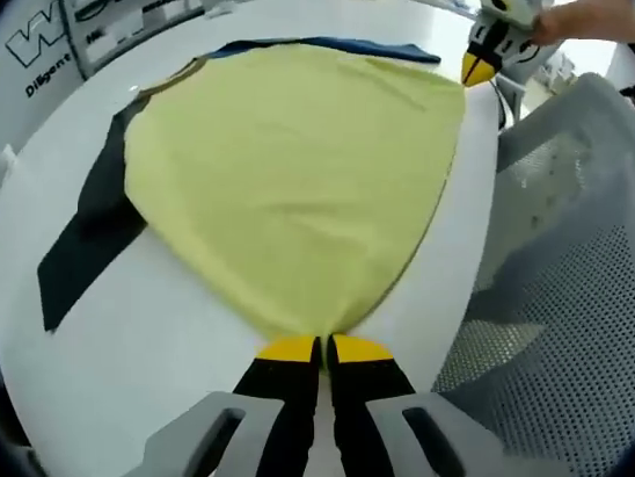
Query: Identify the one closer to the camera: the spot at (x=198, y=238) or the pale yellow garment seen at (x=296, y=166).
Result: The spot at (x=198, y=238) is closest.
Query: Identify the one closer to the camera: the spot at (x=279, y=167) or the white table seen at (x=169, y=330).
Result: The white table seen at (x=169, y=330) is closest.
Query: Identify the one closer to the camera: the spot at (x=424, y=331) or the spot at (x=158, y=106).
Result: The spot at (x=424, y=331) is closest.
